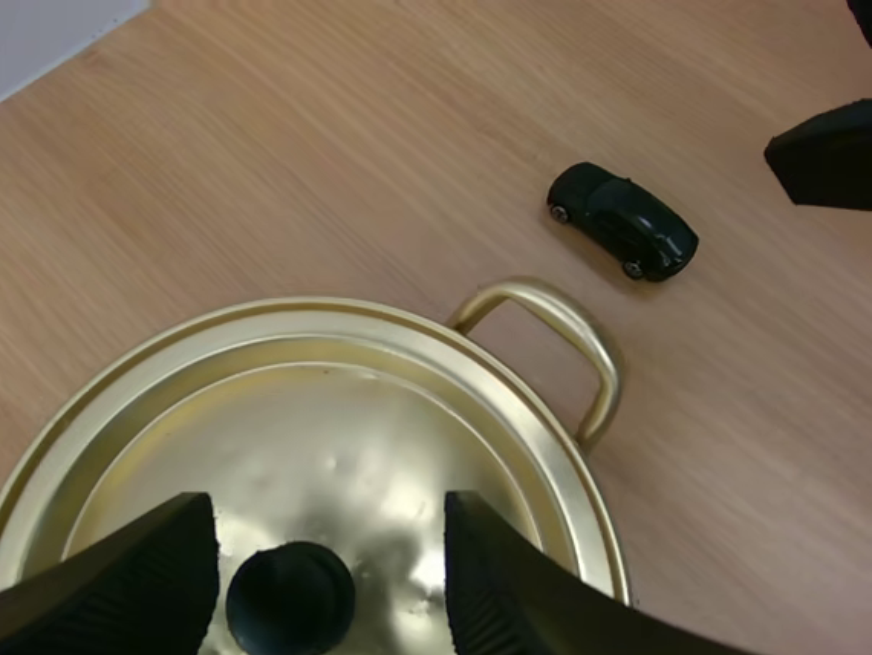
### How much jaw opening does the small glossy black toy car at <652, 244> require? No need to be exact.
29 millimetres

### From end to end, how long is the small glossy black toy car at <652, 244>? No need to be exact.
66 millimetres

### Which one is farther, camera-wise: the lid at <326, 420> or the small glossy black toy car at <652, 244>?
the small glossy black toy car

